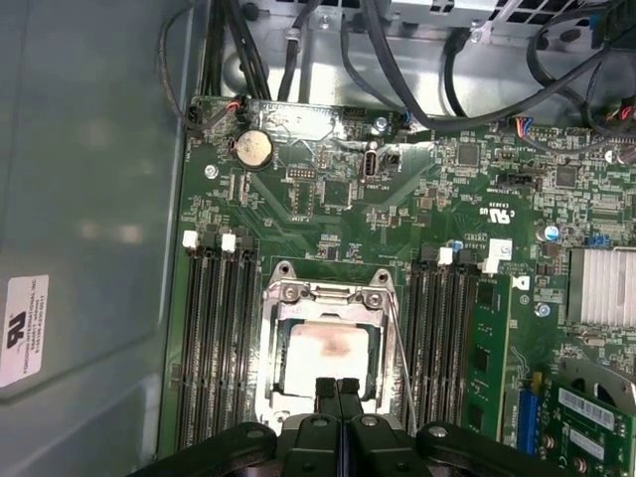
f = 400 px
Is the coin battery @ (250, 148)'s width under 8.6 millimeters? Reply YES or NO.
NO
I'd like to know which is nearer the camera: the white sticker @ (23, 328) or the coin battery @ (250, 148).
the white sticker
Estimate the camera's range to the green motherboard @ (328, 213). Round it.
approx. 22 centimeters
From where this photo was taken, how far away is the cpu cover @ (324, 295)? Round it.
approx. 22 centimeters
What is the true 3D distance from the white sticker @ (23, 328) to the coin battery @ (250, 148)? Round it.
approx. 14 centimeters
